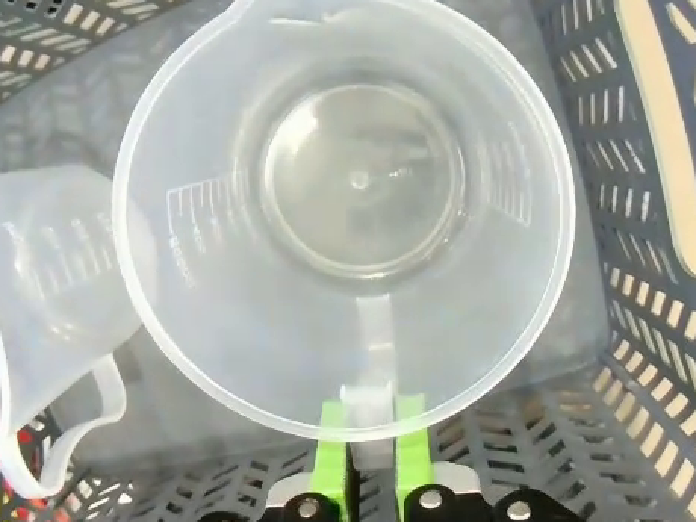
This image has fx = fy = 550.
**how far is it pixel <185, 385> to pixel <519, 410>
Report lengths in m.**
0.149

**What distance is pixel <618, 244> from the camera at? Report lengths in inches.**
7.5

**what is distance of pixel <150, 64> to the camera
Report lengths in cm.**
21.3

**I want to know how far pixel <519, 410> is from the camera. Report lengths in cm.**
21.3

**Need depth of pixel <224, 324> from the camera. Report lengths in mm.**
139

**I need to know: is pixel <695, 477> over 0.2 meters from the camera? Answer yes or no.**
No

